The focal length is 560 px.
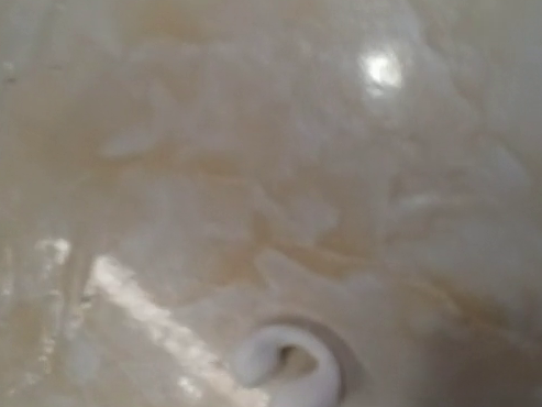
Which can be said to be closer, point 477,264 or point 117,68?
point 477,264

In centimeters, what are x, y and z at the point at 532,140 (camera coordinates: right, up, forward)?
(6.1, 1.5, 12.4)

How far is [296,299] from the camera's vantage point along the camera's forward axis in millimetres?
139

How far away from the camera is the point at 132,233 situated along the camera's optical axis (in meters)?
0.153

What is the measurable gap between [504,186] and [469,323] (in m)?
0.033

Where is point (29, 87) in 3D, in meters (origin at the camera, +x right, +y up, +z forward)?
(-0.076, 0.037, 0.166)

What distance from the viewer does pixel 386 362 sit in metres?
0.132

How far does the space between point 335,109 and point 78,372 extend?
10.5cm

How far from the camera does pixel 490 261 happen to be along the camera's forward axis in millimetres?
126

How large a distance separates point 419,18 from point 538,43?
0.029 m

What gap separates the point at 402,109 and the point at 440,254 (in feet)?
0.118

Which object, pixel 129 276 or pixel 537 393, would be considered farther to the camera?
pixel 129 276

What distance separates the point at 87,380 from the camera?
156 mm

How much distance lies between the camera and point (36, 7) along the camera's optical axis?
166 millimetres

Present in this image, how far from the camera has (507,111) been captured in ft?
0.414

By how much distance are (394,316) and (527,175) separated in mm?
46

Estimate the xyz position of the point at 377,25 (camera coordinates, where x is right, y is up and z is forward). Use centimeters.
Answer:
(2.7, 4.4, 13.5)

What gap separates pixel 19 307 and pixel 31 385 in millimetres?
25

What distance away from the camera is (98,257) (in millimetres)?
156

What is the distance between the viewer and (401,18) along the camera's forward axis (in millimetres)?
134
